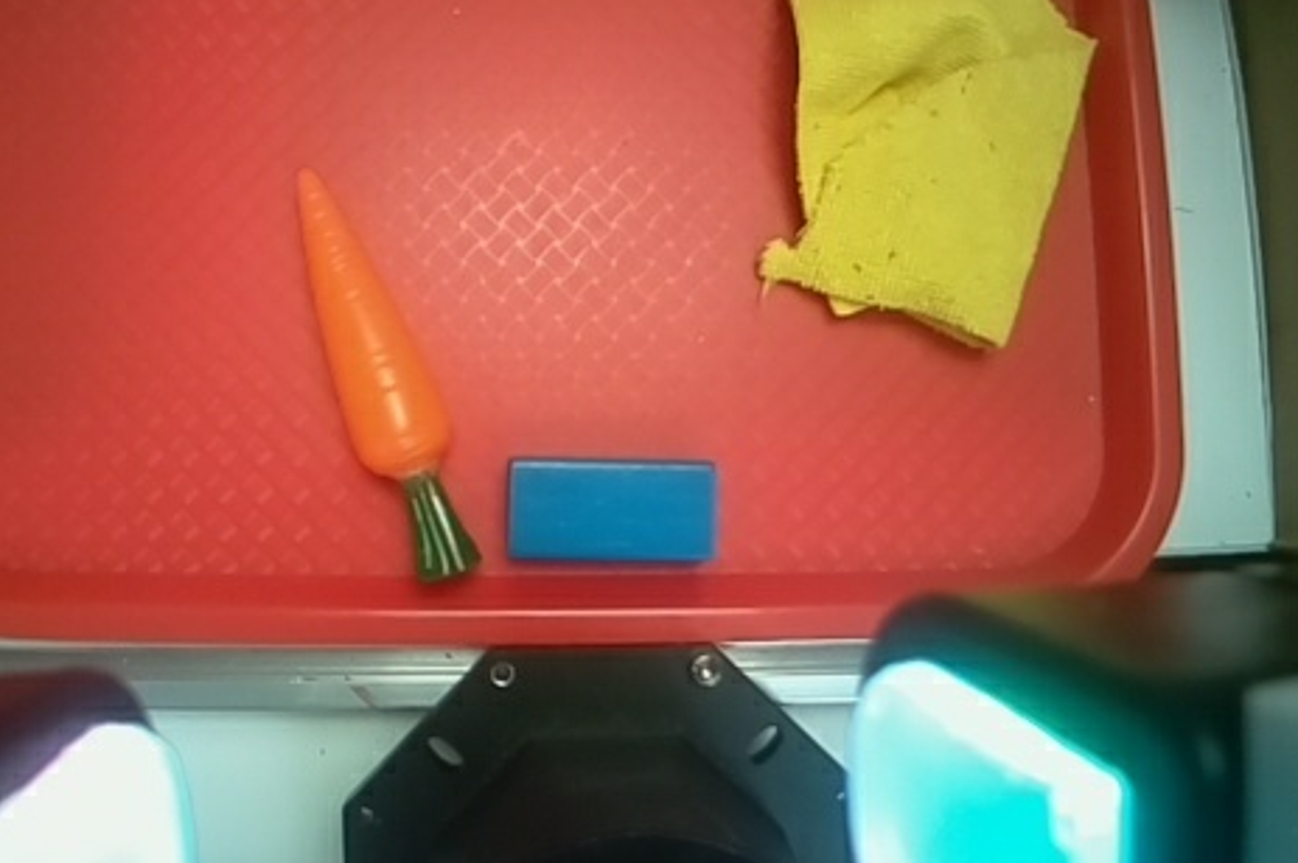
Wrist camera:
What's the blue block seen at <615, 511>'s width? Use a full sentence.
Answer:
Edge to edge, the blue block seen at <615, 511> spans 30 millimeters.
Distance from the carrot seen at <368, 357> to the blue block seen at <615, 511>? Use a full sentence.
Answer:
The distance separating the blue block seen at <615, 511> and the carrot seen at <368, 357> is roughly 85 millimeters.
Check the length of the blue block seen at <615, 511>. Use a full sentence.
Answer:
Lengthwise, the blue block seen at <615, 511> comes in at around 61 millimeters.
I want to know how far the carrot seen at <368, 357> is from the camera. Use a full sentence.
Answer:
The carrot seen at <368, 357> has a depth from the camera of 273 millimeters.
What's the camera depth reading for the blue block seen at <615, 511>? Use a full sentence.
Answer:
The z-distance from the camera to the blue block seen at <615, 511> is 272 millimeters.
